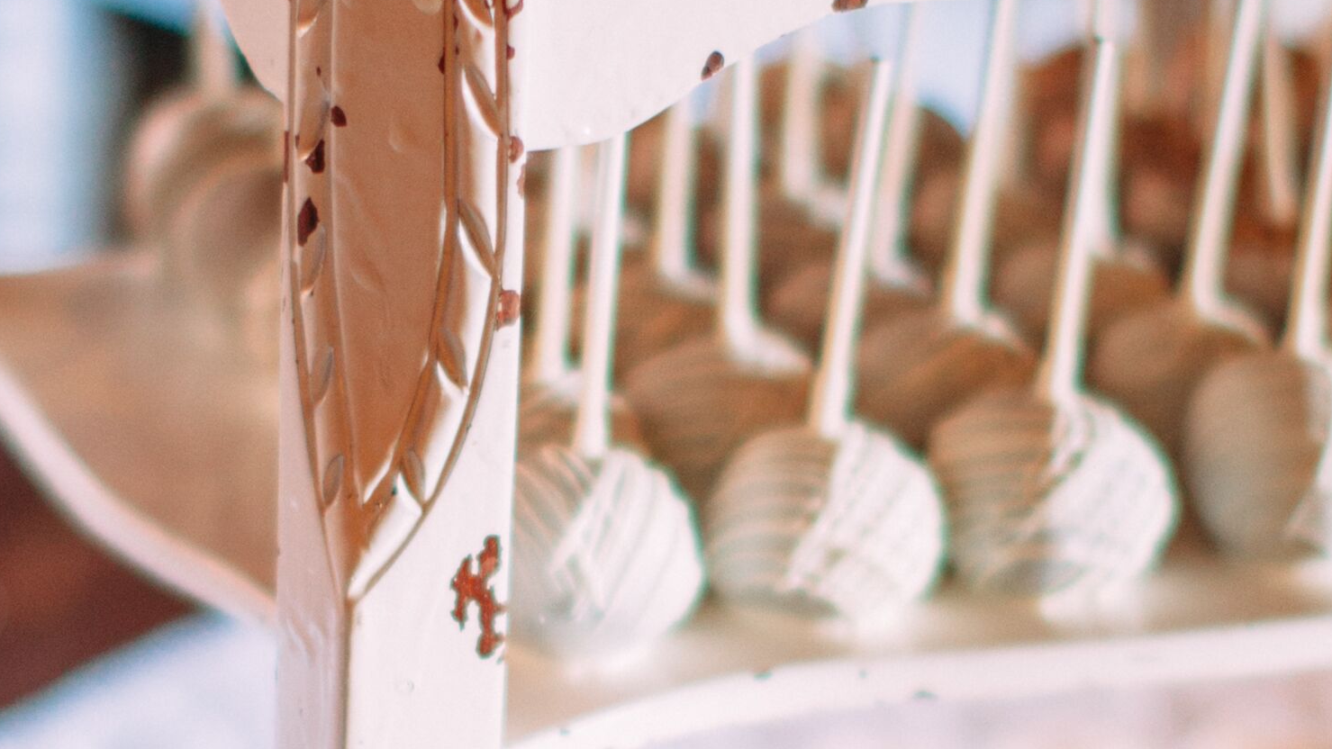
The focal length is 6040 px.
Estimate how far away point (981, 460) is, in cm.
117.9
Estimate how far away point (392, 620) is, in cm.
104.4
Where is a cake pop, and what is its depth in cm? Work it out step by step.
Location: (1053, 434)
Endpoints: (1038, 604), (1100, 37)
Size in the image = sqrt((1100 - 1038)**2 + (604 - 37)**2) = 570 px
True size ~ 11.1 cm
Depth = focal length * true size / size in the image = 6040 * 11.1 / 570 = 117.6 cm
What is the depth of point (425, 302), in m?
1.027
